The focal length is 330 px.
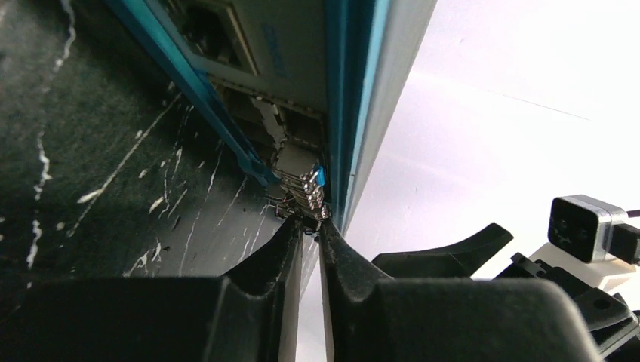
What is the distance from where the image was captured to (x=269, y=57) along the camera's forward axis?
50mm

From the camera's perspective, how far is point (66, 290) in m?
0.03

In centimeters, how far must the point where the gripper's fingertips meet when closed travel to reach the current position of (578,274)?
20.9

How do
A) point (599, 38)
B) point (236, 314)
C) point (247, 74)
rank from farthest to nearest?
point (599, 38) → point (247, 74) → point (236, 314)

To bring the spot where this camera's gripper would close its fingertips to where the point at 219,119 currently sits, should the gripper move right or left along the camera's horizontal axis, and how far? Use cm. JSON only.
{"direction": "left", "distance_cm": 2.2}

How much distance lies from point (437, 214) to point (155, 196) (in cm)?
73.4

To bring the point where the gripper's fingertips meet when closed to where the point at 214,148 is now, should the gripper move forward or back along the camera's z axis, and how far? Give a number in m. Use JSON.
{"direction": "back", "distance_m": 0.048}

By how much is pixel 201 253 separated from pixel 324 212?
49mm

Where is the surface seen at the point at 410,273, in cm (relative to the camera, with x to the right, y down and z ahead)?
(7.8, 7.2, 26.2)

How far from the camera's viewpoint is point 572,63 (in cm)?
58.9

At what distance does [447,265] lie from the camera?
269 millimetres

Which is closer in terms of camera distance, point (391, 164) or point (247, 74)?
point (247, 74)

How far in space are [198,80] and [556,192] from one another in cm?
84.2

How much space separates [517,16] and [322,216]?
60.6cm

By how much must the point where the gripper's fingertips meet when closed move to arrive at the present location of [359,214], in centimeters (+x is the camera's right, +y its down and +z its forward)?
(10.8, 5.3, 61.0)

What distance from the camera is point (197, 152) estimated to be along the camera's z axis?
0.302 ft

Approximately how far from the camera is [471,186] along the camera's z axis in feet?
2.40

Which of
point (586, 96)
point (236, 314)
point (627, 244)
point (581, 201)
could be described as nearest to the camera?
point (236, 314)

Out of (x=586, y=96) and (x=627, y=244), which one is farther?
(x=586, y=96)

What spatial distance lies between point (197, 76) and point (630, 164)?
91.3 cm

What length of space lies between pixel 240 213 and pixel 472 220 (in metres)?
0.70

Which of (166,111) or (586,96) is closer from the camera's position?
(166,111)

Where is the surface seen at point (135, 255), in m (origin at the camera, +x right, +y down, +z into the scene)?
(-0.045, 0.018, 0.082)

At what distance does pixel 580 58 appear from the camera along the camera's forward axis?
57.2cm

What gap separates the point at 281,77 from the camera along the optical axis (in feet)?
0.18

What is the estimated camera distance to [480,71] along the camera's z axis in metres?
0.68

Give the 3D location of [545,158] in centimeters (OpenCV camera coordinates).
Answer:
(50.9, -5.6, 70.9)
